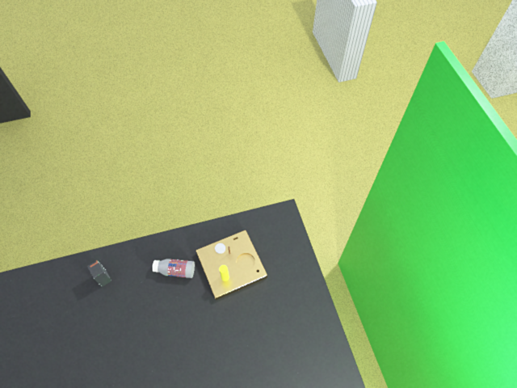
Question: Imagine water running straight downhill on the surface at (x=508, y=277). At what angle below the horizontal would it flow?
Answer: 90 degrees.

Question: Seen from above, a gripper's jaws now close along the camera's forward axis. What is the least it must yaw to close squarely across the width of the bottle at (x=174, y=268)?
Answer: 6 degrees.

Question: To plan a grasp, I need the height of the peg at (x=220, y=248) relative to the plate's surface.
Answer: 6 millimetres.

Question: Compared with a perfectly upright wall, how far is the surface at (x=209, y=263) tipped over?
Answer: 90 degrees.

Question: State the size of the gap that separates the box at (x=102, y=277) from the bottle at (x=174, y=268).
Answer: 116 millimetres.

